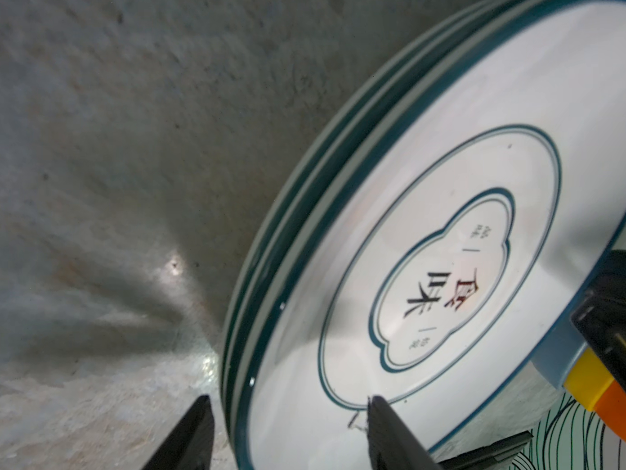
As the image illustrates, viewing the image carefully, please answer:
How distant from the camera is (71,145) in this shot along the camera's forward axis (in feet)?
0.202

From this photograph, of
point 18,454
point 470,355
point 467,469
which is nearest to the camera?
point 18,454

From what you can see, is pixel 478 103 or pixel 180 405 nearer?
pixel 478 103

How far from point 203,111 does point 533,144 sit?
0.366 ft

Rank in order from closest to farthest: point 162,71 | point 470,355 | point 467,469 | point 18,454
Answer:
point 162,71 → point 18,454 → point 470,355 → point 467,469

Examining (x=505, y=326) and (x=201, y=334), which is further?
(x=505, y=326)

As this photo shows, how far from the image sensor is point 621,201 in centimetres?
15.1

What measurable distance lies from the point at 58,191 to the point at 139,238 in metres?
0.020

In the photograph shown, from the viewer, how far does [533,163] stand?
12.1 centimetres

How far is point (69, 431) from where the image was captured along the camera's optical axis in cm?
9.2

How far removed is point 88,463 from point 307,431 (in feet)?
0.263

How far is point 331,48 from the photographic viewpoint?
83mm

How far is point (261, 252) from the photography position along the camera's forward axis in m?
0.073

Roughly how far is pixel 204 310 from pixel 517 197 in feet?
0.421

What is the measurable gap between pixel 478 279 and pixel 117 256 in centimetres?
14.8

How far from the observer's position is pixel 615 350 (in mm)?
142

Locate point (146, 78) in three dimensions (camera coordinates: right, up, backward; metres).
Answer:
(-0.037, 0.032, -0.064)

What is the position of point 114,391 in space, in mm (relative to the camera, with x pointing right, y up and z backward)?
(-66, -48, -95)

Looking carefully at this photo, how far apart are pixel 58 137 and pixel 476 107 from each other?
0.100m

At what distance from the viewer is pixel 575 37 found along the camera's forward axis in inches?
3.18

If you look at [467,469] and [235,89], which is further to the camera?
[467,469]

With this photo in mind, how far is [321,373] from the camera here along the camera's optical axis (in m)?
0.112

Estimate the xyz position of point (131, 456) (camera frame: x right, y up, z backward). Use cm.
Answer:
(-7.1, -8.0, -11.1)
